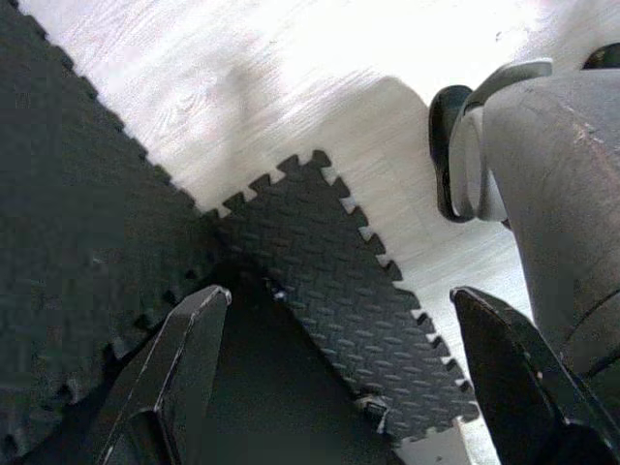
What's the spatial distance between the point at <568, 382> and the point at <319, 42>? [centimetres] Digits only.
55.8
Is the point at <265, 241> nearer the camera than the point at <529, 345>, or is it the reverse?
point at <529, 345>
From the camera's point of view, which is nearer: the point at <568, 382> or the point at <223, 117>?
point at <568, 382>
